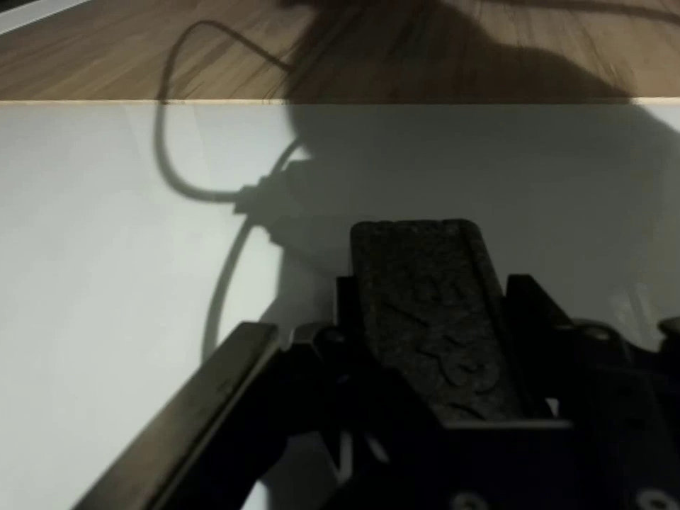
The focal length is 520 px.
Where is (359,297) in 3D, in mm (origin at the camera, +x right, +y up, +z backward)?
(6, -13, -164)

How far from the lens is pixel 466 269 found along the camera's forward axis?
0.569 ft

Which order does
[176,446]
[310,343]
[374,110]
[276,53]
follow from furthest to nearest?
1. [276,53]
2. [374,110]
3. [310,343]
4. [176,446]

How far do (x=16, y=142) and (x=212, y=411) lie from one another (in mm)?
435

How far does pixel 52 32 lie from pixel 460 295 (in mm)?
781

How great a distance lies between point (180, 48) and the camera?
60.2cm

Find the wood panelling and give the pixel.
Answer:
(382,54)

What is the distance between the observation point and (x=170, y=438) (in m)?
0.090

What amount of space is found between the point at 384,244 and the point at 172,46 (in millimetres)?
537

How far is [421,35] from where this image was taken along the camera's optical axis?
0.550 meters

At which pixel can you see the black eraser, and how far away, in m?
(428, 301), 0.163 m

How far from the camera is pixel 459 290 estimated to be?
16.5 cm

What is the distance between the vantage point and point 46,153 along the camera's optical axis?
41.0cm

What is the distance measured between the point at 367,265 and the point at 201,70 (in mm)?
421

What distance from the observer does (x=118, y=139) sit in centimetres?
41.4

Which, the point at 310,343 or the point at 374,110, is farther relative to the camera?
the point at 374,110

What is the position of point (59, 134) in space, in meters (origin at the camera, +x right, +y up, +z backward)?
(-0.233, 0.100, -0.435)

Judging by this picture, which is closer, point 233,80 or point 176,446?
point 176,446

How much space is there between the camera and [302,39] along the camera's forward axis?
57.7cm
